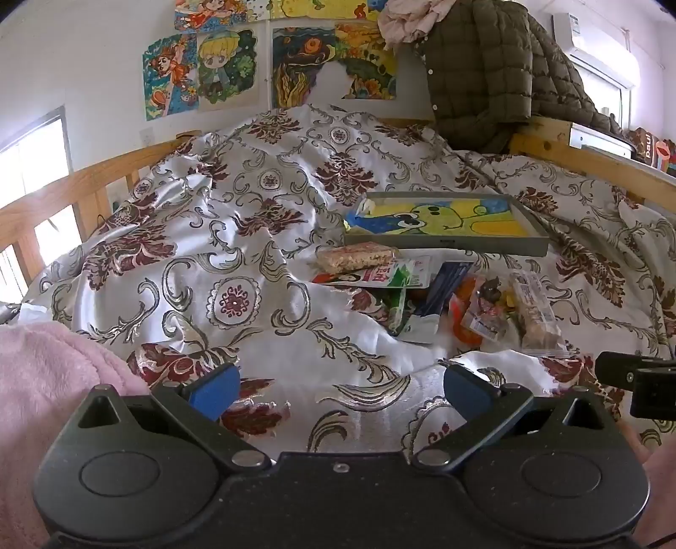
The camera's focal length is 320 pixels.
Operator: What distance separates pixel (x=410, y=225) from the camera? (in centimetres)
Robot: 58.9 centimetres
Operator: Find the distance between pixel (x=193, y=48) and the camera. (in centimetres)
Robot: 87.9 centimetres
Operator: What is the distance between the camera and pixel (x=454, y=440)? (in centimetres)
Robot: 6.4 centimetres
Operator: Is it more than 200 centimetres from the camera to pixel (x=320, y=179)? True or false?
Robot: false
